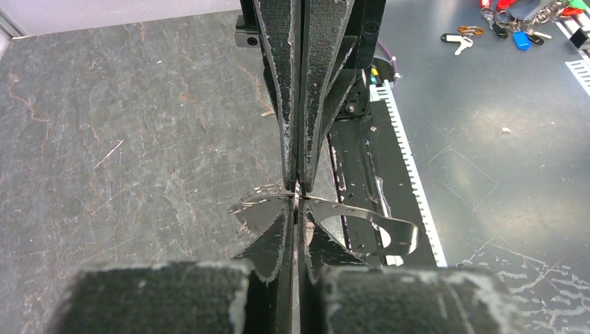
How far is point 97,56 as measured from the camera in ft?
2.17

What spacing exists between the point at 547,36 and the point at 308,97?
72.8 cm

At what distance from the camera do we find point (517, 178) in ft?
1.51

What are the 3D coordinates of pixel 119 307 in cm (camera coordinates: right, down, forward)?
(-1.9, 1.4, 3.1)

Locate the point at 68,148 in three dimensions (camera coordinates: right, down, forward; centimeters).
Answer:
(-42.2, -3.6, 54.4)

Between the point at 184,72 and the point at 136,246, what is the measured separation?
36.0 cm

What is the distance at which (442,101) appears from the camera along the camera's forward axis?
0.54m

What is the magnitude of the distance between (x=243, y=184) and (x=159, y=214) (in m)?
0.14

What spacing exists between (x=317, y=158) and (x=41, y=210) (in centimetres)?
56.2

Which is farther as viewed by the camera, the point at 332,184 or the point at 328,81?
the point at 332,184

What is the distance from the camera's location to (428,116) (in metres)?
0.53

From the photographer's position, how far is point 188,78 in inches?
23.96

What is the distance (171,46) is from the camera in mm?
661

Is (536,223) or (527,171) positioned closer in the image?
(536,223)

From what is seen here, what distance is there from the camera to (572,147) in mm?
480

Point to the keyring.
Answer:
(362,214)

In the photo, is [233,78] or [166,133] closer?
[166,133]

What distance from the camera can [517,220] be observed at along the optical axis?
0.43 meters
